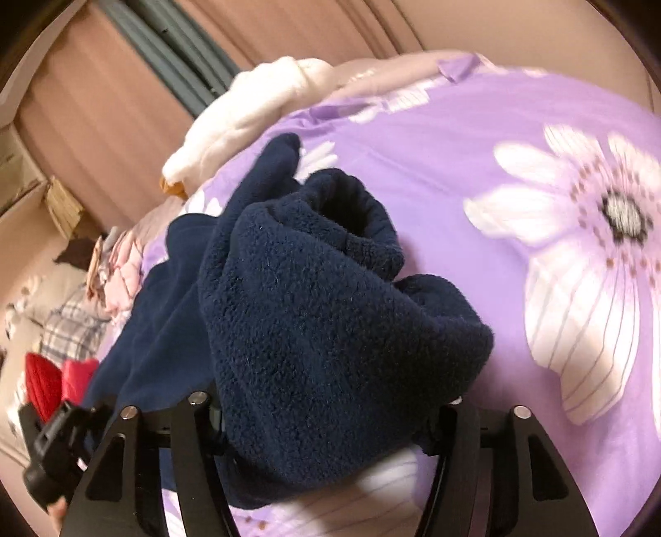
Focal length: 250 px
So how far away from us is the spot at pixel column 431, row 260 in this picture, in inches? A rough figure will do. Approx. 5 in.
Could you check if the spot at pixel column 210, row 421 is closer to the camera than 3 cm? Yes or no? No.
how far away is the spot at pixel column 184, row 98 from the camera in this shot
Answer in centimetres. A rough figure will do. Approx. 84 cm.
